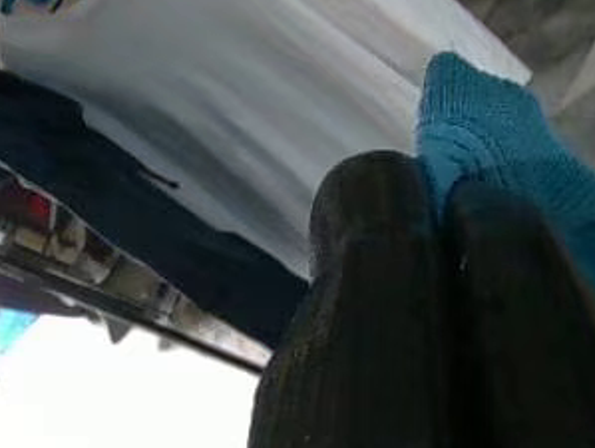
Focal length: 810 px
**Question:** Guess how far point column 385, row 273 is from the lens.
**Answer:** That's 7 centimetres.

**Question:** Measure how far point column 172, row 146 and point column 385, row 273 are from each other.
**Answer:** Somewhere around 72 centimetres.

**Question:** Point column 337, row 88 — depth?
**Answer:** Around 71 centimetres.

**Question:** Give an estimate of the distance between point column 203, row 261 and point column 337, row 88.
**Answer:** Somewhere around 22 centimetres.

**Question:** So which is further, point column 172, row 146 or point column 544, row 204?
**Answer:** Point column 172, row 146 is further.

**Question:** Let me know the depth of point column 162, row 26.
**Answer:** That's 71 centimetres.

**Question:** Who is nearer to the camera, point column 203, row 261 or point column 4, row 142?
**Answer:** Point column 4, row 142 is nearer the lens.

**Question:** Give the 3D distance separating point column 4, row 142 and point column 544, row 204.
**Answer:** Roughly 62 centimetres.

